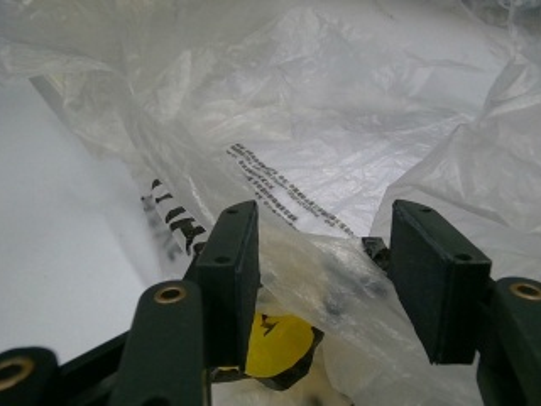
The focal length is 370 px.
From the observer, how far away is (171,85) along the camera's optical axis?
0.228 m

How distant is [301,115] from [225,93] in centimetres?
5.4

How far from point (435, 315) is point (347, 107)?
21.0 centimetres

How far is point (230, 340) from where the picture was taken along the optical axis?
0.239ft

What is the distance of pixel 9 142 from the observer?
0.311 meters

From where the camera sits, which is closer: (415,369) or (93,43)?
(415,369)

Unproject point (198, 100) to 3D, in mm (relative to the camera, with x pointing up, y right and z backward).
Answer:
(66, -46, -240)

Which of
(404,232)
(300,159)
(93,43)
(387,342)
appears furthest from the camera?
(300,159)

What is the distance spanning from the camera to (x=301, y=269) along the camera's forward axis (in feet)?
0.409

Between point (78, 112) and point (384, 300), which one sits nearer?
point (384, 300)

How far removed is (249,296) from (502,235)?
16.6 centimetres

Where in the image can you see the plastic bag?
(359, 110)

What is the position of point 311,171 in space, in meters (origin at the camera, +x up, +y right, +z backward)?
(0.020, 0.027, -0.238)

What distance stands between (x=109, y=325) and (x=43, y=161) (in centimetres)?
16.8

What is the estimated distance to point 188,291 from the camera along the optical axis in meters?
0.068

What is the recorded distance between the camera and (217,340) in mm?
73

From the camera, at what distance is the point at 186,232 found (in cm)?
17.1

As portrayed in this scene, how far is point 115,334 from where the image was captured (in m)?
0.175
